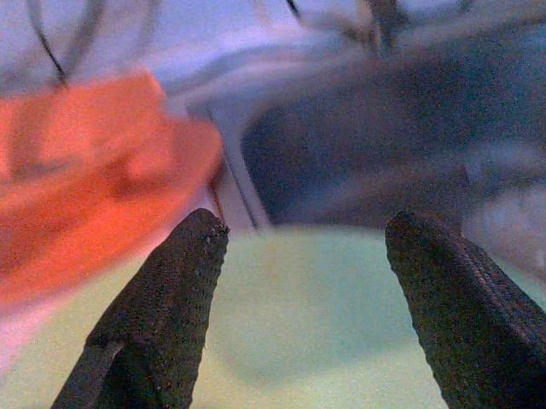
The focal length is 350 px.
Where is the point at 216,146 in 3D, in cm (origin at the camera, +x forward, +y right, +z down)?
(28.1, -4.9, -4.8)

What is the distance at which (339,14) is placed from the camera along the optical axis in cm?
44.6

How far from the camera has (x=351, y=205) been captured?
48.3 cm

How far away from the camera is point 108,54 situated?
392 mm

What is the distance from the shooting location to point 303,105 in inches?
15.76

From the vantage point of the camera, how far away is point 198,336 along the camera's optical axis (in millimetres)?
78

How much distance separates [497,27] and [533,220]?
0.862ft

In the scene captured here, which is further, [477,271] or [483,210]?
[483,210]

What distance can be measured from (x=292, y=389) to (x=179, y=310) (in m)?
0.090

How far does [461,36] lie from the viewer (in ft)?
1.450

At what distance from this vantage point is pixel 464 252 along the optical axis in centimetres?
7.3

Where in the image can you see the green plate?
(341, 323)

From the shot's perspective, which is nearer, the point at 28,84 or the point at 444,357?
the point at 444,357

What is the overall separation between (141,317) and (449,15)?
0.590 metres

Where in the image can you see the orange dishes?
(94,169)

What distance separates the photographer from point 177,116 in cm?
37.7

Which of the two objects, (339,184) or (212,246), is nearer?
(212,246)

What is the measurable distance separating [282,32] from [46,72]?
0.276 meters

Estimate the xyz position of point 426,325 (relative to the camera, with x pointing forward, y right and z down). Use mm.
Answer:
(83, 36, 29)
